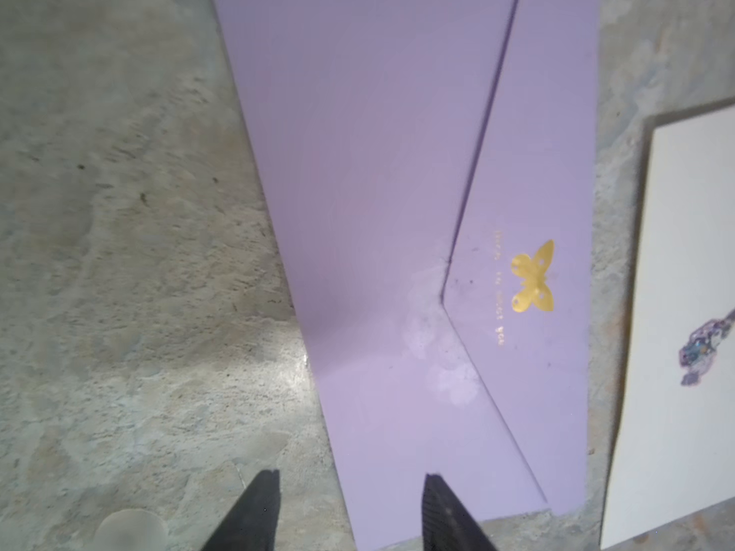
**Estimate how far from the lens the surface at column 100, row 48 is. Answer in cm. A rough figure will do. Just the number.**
9

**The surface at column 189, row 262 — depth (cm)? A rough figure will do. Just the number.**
10

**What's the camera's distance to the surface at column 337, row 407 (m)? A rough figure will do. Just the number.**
0.13

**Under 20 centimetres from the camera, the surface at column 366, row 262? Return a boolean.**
True

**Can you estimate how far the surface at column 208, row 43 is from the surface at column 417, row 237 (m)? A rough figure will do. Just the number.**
0.08

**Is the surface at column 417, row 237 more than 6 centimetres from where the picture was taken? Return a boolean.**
True

